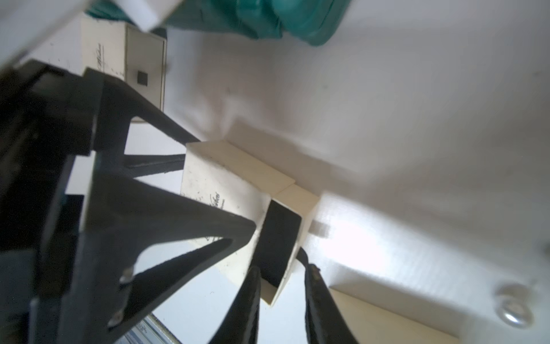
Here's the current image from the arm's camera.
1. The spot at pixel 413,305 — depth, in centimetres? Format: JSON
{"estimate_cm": 12.0}
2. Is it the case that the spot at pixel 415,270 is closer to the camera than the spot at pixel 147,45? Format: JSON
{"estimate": true}
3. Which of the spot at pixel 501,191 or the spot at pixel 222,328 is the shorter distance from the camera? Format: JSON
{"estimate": "spot at pixel 222,328"}
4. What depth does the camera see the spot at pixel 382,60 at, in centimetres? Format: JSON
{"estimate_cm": 10.4}
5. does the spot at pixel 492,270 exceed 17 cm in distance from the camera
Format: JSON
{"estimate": false}
